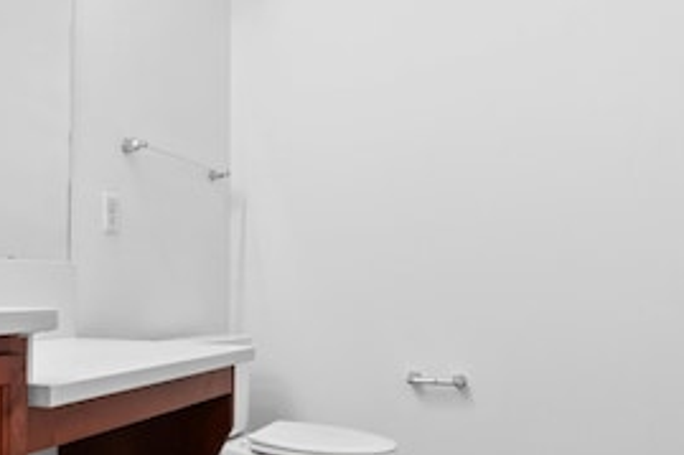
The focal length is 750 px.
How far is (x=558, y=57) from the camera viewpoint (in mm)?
2567

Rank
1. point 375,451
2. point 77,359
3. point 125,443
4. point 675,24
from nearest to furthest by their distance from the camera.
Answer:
point 77,359 → point 125,443 → point 375,451 → point 675,24

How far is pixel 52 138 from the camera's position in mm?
1863

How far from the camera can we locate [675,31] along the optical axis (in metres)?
2.46

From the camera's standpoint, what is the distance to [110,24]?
7.09ft

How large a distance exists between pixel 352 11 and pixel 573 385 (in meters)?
1.48

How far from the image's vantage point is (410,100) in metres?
2.70

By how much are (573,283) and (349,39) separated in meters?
1.14

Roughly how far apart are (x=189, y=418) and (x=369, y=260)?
118 centimetres

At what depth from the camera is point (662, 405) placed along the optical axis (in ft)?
7.85

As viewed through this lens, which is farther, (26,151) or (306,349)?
(306,349)

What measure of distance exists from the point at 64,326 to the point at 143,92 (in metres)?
0.81

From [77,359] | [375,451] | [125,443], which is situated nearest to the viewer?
[77,359]

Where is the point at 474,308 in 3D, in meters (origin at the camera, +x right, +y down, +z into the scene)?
(0.42, 0.28, 2.58)

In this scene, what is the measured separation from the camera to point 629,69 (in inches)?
98.4

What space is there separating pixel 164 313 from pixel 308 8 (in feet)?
4.14

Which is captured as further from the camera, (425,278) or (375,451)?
(425,278)

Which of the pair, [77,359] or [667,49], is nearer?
[77,359]

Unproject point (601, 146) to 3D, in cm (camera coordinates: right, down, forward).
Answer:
(78, -24, 251)

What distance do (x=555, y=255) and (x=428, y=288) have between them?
0.41 m

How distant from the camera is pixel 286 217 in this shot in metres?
2.80

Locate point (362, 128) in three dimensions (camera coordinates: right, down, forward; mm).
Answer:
(56, -344, 2745)

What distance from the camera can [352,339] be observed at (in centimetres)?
269
